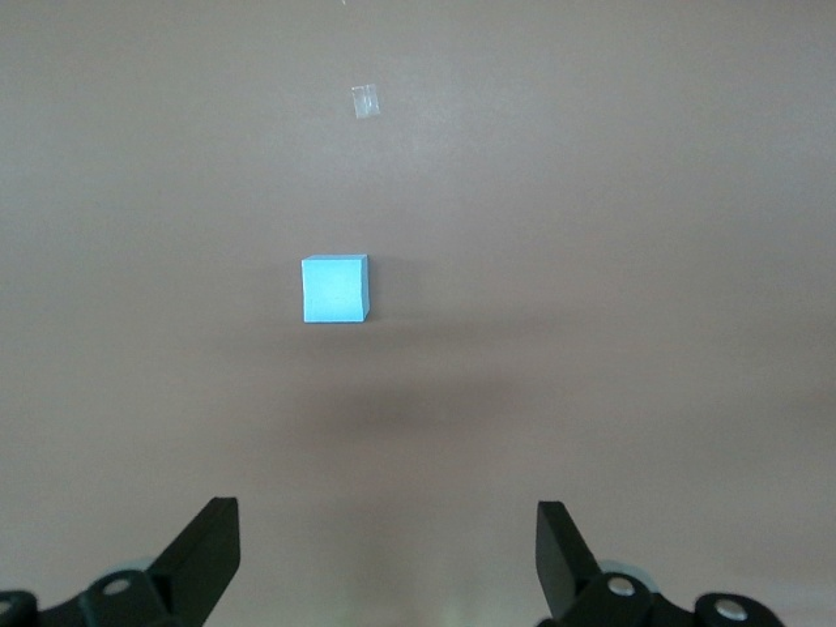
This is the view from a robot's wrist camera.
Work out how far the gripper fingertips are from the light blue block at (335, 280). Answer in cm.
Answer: 34.1 cm
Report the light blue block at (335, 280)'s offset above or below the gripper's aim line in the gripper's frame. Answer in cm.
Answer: 7.1 cm up
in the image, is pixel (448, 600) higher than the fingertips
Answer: no
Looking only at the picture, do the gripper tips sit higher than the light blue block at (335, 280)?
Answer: no
